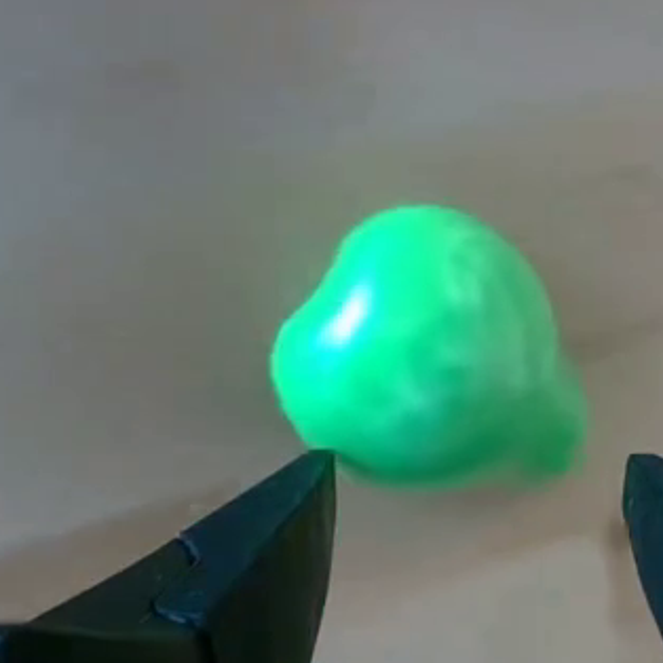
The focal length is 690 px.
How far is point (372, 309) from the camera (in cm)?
10.2
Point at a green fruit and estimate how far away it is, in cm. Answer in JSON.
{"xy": [425, 385], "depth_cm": 10.1}
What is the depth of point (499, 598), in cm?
15.0
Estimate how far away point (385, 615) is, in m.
0.14
